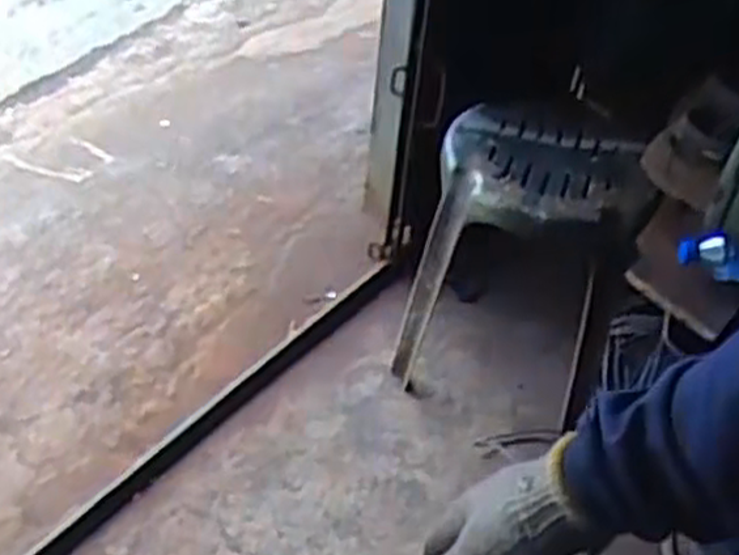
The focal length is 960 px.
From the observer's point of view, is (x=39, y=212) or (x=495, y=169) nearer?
(x=495, y=169)

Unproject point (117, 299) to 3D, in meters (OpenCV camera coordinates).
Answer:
(-0.444, 0.038, 1.663)

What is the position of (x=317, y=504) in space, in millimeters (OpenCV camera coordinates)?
(-78, 337, 1423)

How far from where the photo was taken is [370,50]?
2350 millimetres

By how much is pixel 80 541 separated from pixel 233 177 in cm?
83.7

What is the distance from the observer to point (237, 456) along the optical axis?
1466 mm

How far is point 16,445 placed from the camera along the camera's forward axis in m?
1.450

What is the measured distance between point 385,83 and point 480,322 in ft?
1.519

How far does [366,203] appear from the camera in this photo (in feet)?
6.102

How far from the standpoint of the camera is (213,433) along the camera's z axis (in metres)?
1.491

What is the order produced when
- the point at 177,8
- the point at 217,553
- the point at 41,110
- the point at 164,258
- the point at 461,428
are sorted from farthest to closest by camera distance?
1. the point at 177,8
2. the point at 41,110
3. the point at 164,258
4. the point at 461,428
5. the point at 217,553

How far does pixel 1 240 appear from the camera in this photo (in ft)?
6.130

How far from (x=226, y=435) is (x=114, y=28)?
1478mm

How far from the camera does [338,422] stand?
1527mm

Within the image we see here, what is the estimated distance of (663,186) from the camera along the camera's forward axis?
134.6 centimetres

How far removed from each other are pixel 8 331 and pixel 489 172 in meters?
0.913

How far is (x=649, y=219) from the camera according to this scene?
137.0cm

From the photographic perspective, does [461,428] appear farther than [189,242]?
No

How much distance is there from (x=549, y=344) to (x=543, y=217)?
1.382ft

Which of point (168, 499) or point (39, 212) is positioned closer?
point (168, 499)

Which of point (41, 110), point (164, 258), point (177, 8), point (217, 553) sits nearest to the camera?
point (217, 553)

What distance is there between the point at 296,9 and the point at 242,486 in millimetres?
1518

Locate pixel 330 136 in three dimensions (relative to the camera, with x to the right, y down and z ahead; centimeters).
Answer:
(-8.5, -30.1, 205.1)
